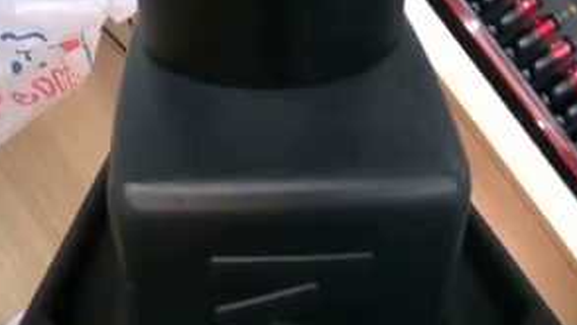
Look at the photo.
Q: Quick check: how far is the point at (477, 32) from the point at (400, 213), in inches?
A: 66.1 in
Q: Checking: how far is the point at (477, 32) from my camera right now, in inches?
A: 64.8 in
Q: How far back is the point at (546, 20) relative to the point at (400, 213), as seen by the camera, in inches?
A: 60.8 in
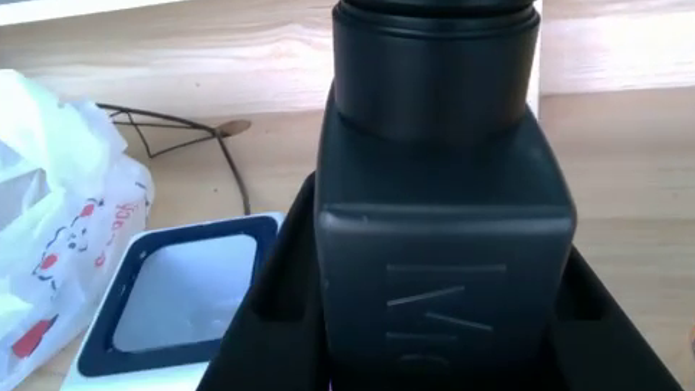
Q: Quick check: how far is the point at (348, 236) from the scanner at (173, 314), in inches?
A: 7.5 in
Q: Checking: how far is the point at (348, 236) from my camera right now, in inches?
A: 2.5 in
